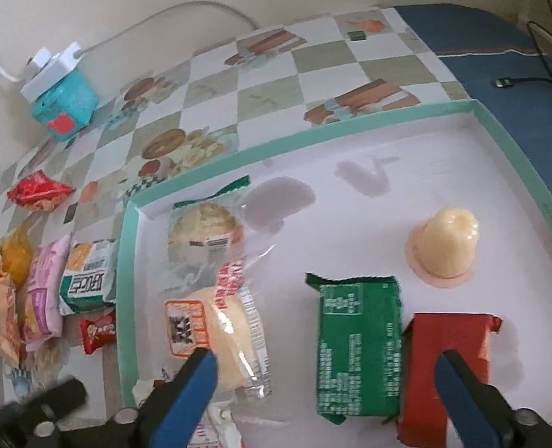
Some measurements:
Prompt: Is a teal-rimmed tray in the frame? (yes/no)
Response: Yes

Prompt: Give the pixel coordinates of a green biscuit packet.
Response: column 359, row 343

Prompt: Need to know if the red packet located at column 425, row 378 is further from the camera than the point at column 294, row 177. (yes/no)
Response: No

